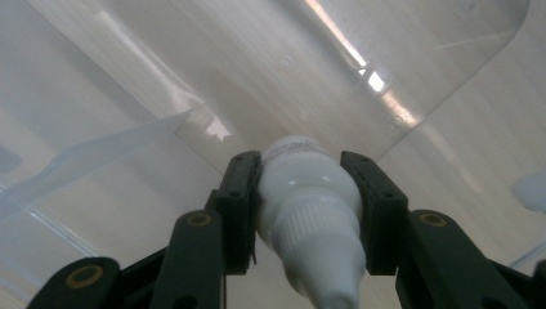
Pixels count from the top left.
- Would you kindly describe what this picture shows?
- A dark two-fingered gripper holds a small, pale bottle-like object with a ribbed section above clear plastic items on a light, wood-grained surface.
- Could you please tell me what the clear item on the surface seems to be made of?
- It seems to be made of transparent plastic.
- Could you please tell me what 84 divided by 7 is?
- 84 divided by 7 is 12.
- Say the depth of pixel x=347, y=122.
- 14.7 centimeters
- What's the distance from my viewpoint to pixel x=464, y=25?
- 13.3 centimeters
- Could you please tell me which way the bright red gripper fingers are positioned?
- The gripper fingers are actually black rather than bright red, and they are on either side of the held object.
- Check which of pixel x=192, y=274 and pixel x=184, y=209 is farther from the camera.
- pixel x=184, y=209
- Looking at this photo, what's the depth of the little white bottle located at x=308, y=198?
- 7.1 centimeters
